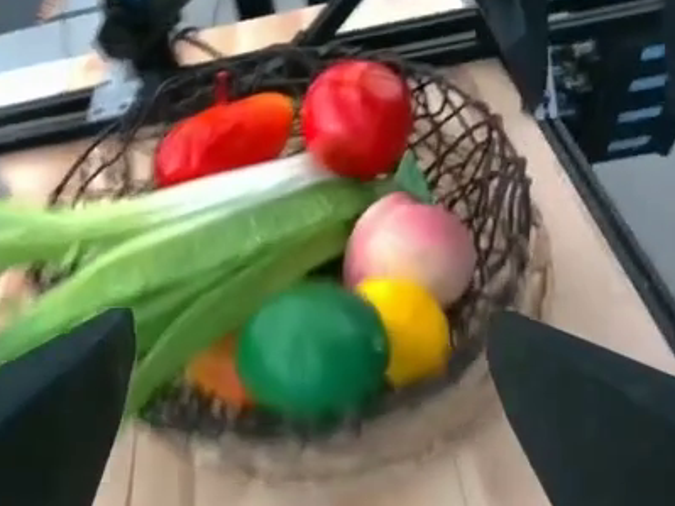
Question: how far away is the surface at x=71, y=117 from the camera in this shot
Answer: 0.681 metres

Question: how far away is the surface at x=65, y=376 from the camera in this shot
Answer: 0.073 metres

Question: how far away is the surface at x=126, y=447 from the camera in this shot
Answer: 0.387 metres

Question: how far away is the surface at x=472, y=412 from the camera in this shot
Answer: 0.381 metres

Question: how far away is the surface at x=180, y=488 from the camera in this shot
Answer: 0.366 metres

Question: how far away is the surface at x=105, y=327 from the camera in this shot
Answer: 0.091 metres

